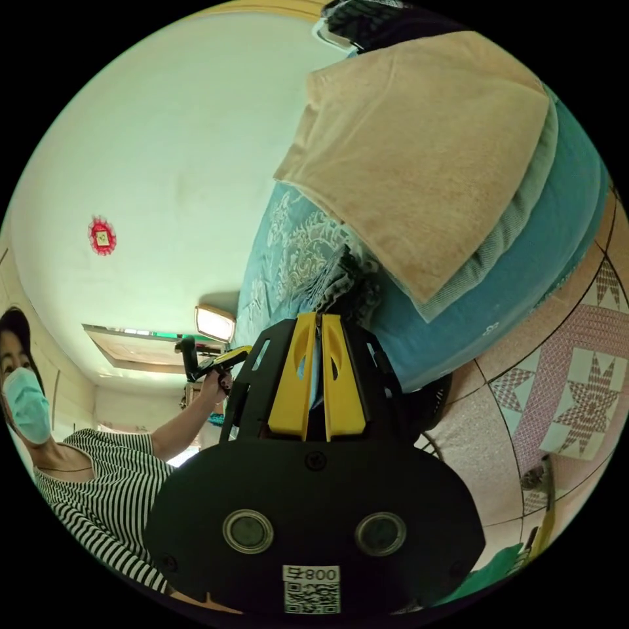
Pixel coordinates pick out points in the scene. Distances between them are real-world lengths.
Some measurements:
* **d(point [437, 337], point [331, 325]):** 6 inches.
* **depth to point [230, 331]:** 64 inches.
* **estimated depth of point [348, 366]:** 3 inches.
